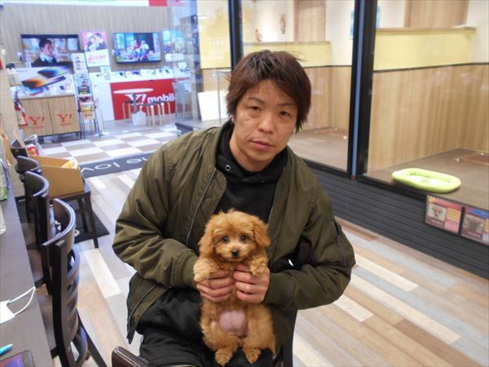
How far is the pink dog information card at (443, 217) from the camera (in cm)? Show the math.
Edges: (425, 208), (461, 219)
Actual span ≈ 23.0 cm
Apparent span = sqrt((461 - 425)^2 + (219 - 208)^2) = 38 px
Focal length ≈ 370 px
Depth = focal length * actual span / apparent span = 370 * 23.0 / 38 = 223.9 cm
